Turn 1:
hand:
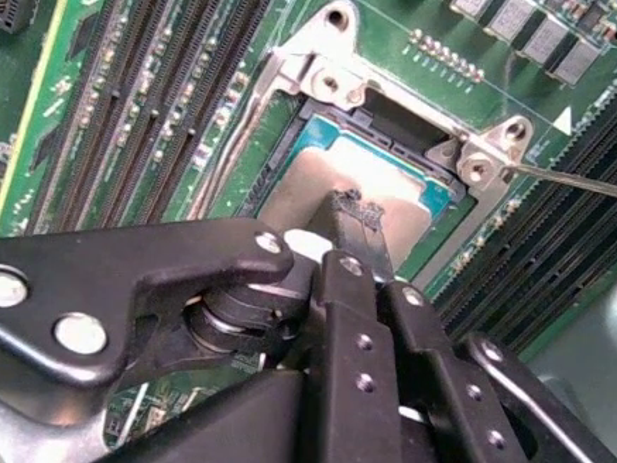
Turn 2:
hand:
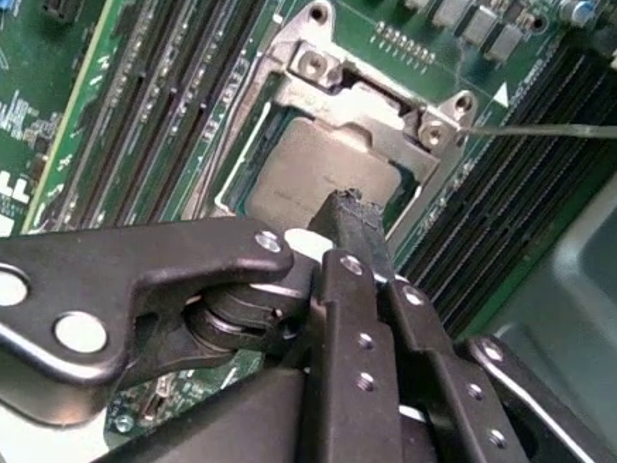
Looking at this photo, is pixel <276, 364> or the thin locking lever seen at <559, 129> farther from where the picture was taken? the thin locking lever seen at <559, 129>
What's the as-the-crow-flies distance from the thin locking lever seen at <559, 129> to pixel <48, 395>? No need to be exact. 134 mm
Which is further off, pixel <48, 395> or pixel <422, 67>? pixel <422, 67>
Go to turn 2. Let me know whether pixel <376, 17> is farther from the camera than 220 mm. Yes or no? no
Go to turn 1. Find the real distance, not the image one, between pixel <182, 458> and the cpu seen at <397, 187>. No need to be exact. 103 mm
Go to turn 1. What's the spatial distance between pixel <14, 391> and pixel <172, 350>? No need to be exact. 41 mm
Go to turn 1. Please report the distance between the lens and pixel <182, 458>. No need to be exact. 61 mm
